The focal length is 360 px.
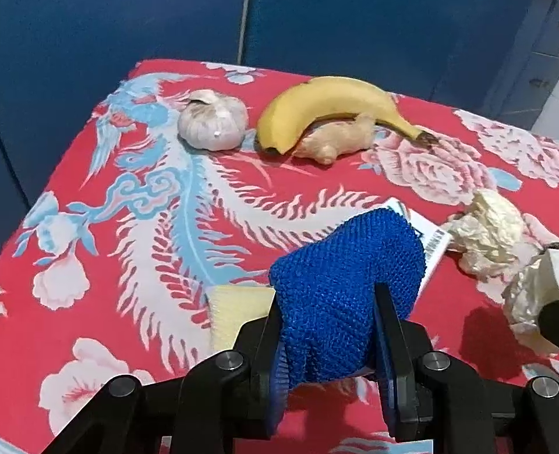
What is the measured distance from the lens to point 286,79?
0.36m

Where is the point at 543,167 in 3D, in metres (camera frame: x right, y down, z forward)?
(0.296, -0.064, 0.323)

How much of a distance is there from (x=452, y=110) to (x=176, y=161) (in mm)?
309

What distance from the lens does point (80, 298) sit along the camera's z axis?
182 millimetres

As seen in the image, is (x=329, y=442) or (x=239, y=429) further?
(x=329, y=442)

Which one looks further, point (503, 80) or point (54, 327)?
point (503, 80)

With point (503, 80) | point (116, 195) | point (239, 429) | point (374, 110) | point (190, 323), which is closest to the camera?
point (239, 429)

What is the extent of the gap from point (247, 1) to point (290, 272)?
450 millimetres

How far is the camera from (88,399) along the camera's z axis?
0.15 m

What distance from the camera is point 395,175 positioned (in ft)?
0.91

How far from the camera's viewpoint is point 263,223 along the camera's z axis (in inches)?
9.19

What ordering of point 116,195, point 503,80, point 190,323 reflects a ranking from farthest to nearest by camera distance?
point 503,80, point 116,195, point 190,323

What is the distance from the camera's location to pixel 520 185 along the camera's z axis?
294 mm

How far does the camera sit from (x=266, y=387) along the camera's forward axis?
0.254 ft

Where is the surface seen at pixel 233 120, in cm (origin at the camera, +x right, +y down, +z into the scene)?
(-3.5, -7.6, 25.3)

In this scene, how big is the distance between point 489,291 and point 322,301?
173 millimetres

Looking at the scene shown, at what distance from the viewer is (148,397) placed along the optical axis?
78 mm

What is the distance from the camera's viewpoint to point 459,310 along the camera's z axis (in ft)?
0.66

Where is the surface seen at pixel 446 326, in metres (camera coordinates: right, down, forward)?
(0.098, 0.062, 0.195)

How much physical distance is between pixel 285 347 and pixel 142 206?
0.17 m

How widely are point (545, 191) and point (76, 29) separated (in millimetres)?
571

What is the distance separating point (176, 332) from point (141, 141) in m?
0.16

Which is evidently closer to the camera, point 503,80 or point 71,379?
point 71,379
